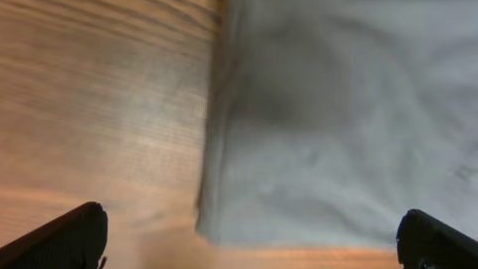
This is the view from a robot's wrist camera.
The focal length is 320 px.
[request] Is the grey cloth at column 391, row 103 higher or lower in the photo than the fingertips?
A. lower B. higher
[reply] B
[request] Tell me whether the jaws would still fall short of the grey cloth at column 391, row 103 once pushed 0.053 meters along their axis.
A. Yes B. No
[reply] A
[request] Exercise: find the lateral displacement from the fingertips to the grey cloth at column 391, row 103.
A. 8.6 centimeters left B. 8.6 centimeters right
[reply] B
